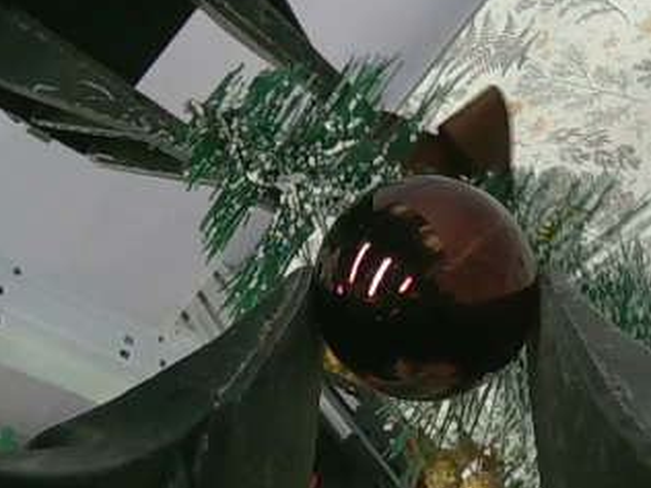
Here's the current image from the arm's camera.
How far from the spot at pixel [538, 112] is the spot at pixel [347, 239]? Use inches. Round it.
25 inches

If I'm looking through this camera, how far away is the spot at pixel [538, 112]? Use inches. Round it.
28 inches

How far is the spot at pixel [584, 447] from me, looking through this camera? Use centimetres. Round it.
7 centimetres

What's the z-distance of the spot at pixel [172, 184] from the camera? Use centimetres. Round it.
90 centimetres

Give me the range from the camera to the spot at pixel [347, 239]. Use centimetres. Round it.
13 centimetres

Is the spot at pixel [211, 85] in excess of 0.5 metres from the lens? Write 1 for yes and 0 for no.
1

